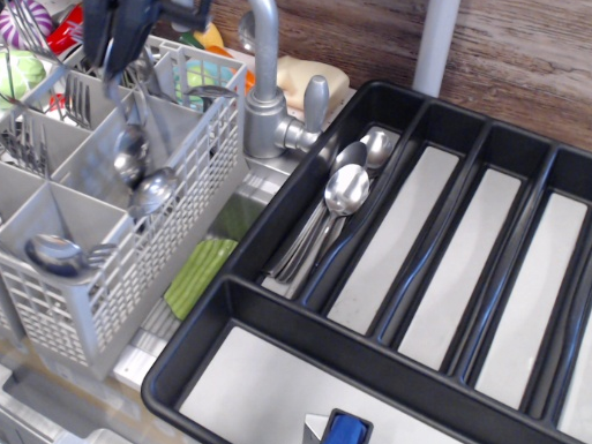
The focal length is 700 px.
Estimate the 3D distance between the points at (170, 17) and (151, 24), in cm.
2.4
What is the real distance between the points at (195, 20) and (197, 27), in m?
0.004
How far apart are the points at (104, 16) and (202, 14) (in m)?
0.06
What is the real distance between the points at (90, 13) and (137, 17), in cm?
2.7
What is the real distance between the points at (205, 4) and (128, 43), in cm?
4.8
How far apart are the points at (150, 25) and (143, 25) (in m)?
0.02
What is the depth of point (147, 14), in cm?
38.1
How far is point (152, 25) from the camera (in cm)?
40.7
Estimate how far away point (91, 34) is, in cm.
39.2
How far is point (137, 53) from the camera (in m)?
0.42
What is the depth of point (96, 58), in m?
0.41
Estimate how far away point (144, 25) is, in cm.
38.5
